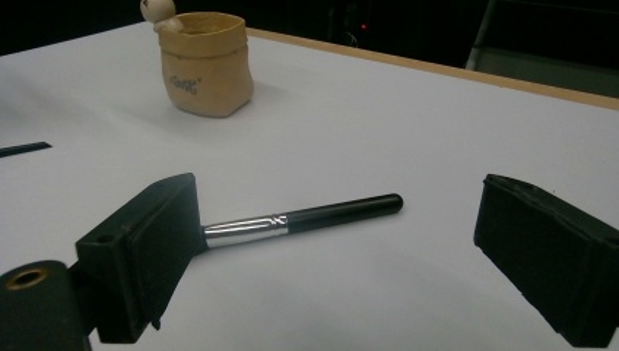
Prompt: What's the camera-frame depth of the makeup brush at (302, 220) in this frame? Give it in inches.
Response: About 7.2 in

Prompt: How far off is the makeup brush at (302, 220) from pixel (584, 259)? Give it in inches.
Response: About 5.3 in

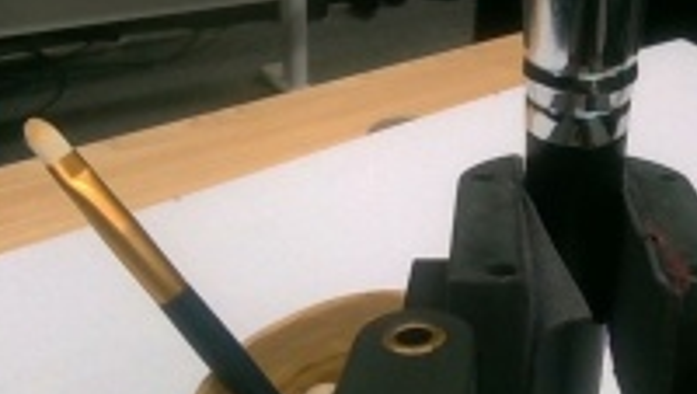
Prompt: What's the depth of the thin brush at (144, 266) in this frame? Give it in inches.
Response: About 6.5 in

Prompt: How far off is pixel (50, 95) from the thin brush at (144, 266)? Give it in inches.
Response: About 72.6 in

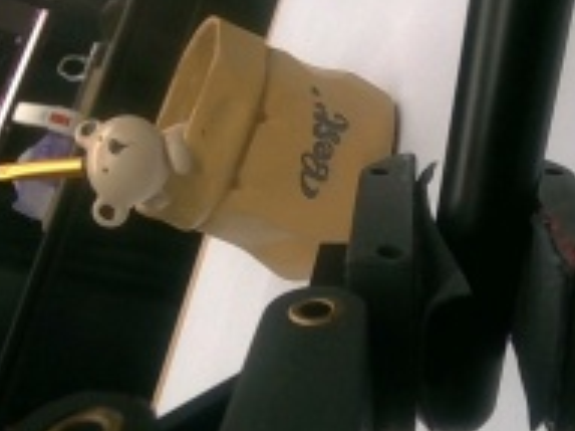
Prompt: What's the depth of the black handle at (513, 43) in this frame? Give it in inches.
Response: About 3.0 in

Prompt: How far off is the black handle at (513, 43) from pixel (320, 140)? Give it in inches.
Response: About 6.1 in

